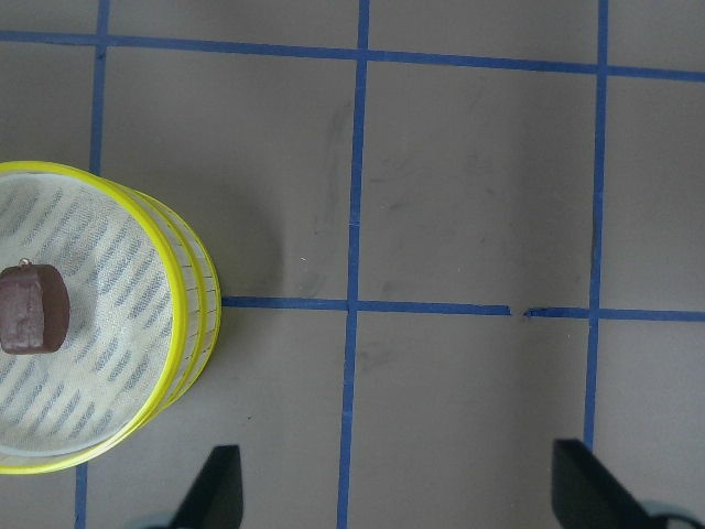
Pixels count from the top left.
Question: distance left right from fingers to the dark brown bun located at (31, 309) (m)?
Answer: About 0.233 m to the left.

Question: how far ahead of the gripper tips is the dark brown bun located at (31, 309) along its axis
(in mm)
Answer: Something like 188 mm.

